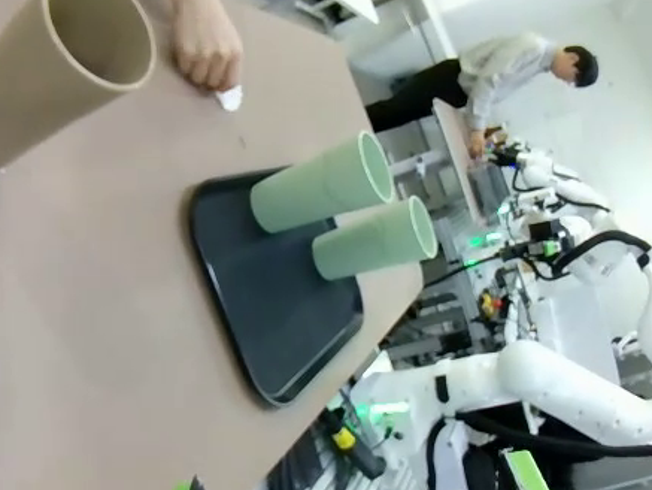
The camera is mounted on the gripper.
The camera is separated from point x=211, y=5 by 58.4 centimetres.
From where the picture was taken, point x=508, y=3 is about 370.2 centimetres away.
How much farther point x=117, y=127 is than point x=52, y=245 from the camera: 10.3 centimetres.
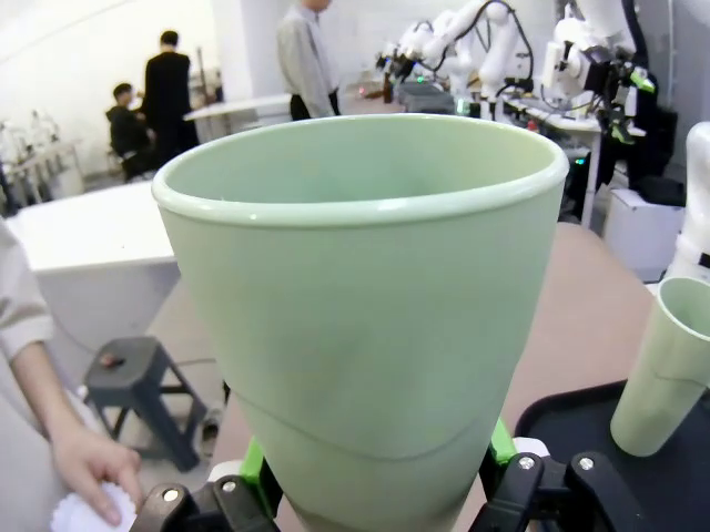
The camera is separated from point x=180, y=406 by 145.6 centimetres.
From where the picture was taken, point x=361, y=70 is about 437.3 centimetres away.
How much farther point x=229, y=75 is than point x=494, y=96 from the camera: 132.4 centimetres.
